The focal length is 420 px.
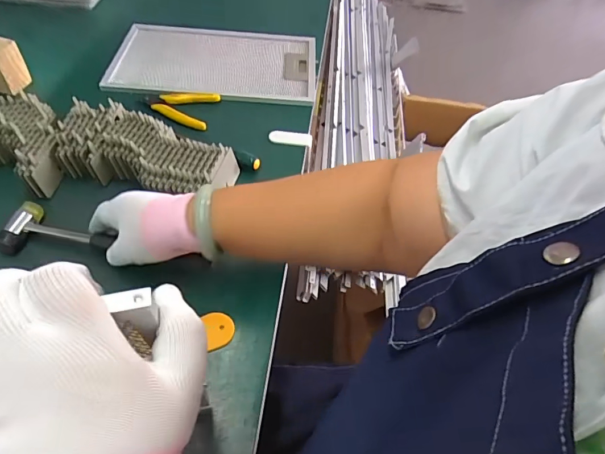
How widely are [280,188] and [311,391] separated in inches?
9.35

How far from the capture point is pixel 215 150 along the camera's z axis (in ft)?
1.687

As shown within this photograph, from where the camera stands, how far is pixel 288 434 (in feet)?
1.422

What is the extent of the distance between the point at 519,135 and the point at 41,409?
278mm

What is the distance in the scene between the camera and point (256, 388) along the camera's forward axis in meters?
0.385

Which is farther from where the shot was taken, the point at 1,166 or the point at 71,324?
the point at 1,166

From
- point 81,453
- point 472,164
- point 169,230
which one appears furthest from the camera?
point 169,230

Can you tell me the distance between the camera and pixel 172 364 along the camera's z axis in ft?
0.640

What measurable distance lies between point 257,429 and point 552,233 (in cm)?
28.1

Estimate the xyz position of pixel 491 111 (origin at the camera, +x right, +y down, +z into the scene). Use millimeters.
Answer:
(131, -79, 298)

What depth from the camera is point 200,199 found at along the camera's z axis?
40.0 cm

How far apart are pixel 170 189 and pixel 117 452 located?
353 mm

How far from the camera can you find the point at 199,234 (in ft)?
1.294

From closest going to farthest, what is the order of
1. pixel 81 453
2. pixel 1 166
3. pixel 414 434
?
pixel 81 453
pixel 414 434
pixel 1 166

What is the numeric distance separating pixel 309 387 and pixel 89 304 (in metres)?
0.347

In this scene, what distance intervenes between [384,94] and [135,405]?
0.942 meters

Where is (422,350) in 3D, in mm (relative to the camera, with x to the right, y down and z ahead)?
(66, 69, 233)

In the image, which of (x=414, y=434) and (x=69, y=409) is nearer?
(x=69, y=409)

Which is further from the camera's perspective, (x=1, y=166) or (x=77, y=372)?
(x=1, y=166)

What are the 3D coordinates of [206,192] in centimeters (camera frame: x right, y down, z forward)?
(-9.3, -3.3, 40.7)

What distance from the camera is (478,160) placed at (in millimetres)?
274

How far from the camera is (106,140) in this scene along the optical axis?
1.687 feet

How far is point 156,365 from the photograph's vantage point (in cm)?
19.4
